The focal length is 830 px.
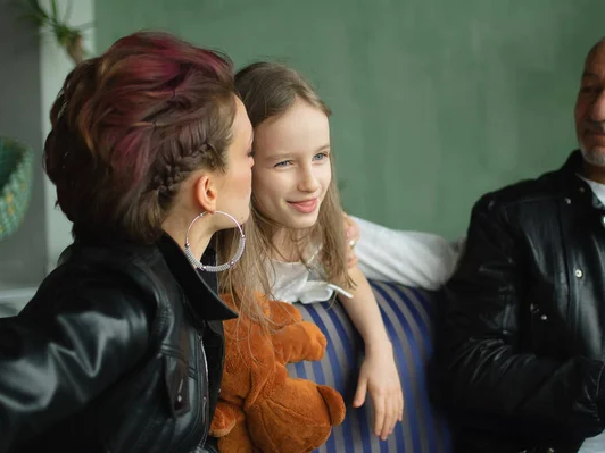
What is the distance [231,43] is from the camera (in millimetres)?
4807

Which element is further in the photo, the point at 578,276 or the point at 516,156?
the point at 516,156

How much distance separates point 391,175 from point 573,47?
1257 mm

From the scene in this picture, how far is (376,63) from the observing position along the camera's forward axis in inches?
190

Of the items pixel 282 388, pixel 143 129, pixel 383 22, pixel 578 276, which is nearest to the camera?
pixel 143 129

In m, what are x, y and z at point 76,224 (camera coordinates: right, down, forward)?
(-0.32, 0.00, 1.16)

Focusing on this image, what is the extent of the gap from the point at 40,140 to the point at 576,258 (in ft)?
13.1

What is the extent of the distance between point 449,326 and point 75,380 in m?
1.10

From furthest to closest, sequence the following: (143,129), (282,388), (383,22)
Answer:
(383,22), (282,388), (143,129)

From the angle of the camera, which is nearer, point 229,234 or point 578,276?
point 229,234

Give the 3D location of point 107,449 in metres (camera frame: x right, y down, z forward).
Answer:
(-0.25, 0.29, 1.06)

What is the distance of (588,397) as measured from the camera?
5.47 ft

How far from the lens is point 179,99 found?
1.13m

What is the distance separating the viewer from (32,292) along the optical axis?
4892mm

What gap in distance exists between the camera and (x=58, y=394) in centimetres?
95

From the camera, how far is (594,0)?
4597 millimetres

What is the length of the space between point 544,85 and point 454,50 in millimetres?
555

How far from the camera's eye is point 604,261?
1802mm

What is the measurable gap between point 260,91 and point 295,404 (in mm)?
566

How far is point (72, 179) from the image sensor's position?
115cm

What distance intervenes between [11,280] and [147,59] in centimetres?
443

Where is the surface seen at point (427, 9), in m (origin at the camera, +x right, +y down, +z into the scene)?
(0.72, -1.25, 4.75)

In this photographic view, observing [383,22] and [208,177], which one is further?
[383,22]
